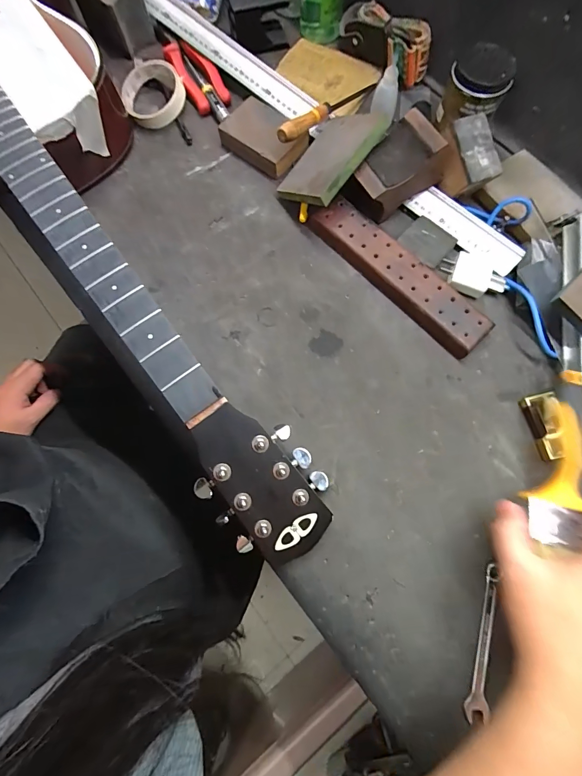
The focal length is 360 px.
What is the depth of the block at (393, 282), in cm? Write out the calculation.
Edges: (321, 208), (478, 344)
True size across the line of sight ≈ 24.7 cm
Size in pixels = √((478 − 321)² + (344 − 208)²) = 208 px
Depth = focal length × true size ÷ size in pixels = 360 × 24.7 ÷ 208 = 42.8 cm
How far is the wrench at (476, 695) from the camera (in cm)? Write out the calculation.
Edges: (486, 566), (475, 726)
True size across the line of sight ≈ 14.9 cm
Size in pixels = √((486 − 475)² + (726 − 566)²) = 160 px
Depth = focal length × true size ÷ size in pixels = 360 × 14.9 ÷ 160 = 33.5 cm
